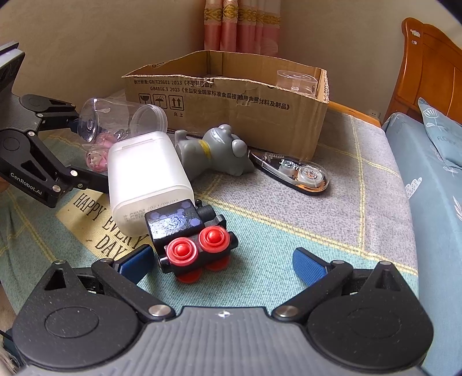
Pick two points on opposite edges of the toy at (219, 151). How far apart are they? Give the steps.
True size ≈ 6.0 cm
Opposite edges: (179, 157), (246, 148)
Apparent size = √((246 - 179)² + (157 - 148)²) = 68 px
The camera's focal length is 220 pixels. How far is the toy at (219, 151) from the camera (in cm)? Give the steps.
Distance = focal length × true size / apparent size = 220 × 6.0 / 68 = 19.4 cm
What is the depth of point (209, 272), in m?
0.141
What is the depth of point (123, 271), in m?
0.093
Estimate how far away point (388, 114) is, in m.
0.867
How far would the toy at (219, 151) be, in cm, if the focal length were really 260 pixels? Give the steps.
Distance = focal length × true size / apparent size = 260 × 6.0 / 68 = 22.9 cm
